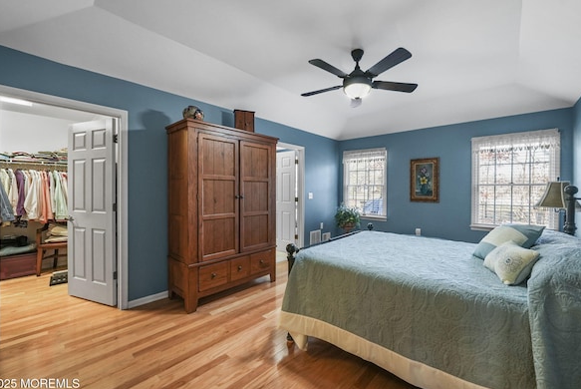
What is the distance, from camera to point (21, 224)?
4095 millimetres

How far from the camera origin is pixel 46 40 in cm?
217

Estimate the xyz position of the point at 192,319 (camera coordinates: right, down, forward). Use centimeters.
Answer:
(-98, 126, 262)

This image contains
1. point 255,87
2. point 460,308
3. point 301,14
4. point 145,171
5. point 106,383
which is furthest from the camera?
point 255,87

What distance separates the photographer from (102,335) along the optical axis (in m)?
2.34

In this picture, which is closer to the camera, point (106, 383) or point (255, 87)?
point (106, 383)

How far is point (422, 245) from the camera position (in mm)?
2454

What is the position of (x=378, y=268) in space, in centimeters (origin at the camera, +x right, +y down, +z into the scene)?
(62, 52, 178)

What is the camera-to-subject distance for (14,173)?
156 inches

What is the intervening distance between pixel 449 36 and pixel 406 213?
3.17 metres

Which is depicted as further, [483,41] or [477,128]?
[477,128]

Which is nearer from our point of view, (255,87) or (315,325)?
(315,325)

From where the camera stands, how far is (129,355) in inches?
81.4

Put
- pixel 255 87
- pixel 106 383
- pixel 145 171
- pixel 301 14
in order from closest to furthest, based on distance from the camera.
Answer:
1. pixel 106 383
2. pixel 301 14
3. pixel 145 171
4. pixel 255 87

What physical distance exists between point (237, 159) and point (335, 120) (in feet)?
8.61

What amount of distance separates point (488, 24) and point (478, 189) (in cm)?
276

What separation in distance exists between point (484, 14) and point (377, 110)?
2.60m

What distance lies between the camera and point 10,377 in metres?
1.85

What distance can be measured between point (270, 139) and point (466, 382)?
10.0 ft

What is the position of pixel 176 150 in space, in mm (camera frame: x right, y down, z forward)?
(-1279, -507, 2915)

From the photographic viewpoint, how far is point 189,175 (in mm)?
2718

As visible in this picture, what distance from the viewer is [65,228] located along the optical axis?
4236mm

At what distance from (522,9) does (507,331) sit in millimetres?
2286
